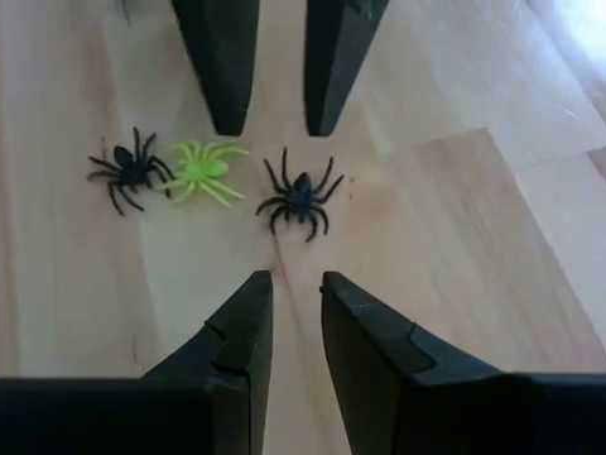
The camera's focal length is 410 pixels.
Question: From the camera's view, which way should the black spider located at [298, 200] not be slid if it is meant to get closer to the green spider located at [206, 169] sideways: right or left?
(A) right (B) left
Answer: A

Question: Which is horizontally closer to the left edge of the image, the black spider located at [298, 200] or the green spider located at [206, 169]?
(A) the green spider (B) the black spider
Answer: A

